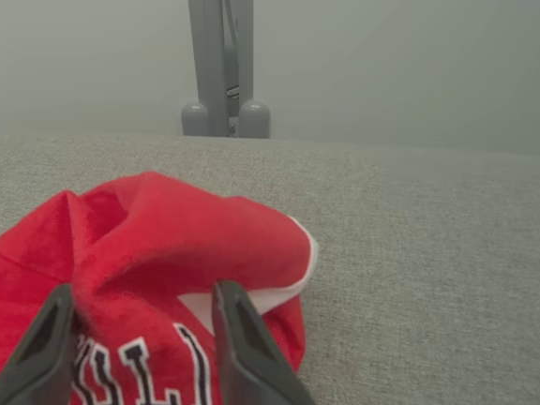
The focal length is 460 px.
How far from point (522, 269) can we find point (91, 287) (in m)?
0.214

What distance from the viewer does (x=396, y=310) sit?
21.9cm

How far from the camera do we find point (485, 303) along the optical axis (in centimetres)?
22.8

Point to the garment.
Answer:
(161,236)

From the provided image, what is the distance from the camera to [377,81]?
581 mm

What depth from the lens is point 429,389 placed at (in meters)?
0.191

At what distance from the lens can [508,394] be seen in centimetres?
19.3

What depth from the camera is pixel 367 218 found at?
0.270 meters

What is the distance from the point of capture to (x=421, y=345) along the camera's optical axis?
20.6cm

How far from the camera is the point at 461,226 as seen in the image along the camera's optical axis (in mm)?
270

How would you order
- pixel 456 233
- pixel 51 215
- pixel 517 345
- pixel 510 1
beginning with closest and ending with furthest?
pixel 51 215, pixel 517 345, pixel 456 233, pixel 510 1

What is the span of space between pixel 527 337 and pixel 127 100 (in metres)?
0.545

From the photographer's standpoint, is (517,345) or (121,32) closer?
(517,345)

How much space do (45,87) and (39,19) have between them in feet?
0.320

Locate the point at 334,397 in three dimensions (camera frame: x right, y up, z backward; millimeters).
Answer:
(24, -75, -183)

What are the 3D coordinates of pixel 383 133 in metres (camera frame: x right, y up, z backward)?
(0.129, 0.080, -0.622)

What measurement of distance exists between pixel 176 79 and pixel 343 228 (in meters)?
0.411

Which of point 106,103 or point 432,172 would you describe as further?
point 106,103
